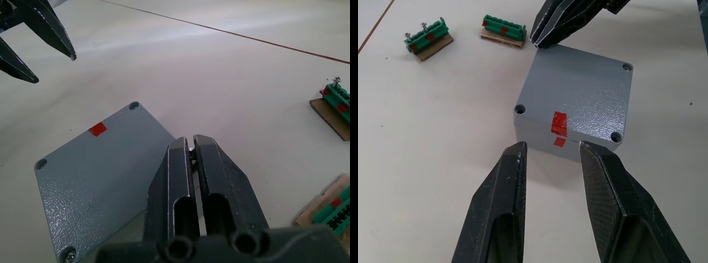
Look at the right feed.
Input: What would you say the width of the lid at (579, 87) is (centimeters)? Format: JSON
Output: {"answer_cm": 7.6}
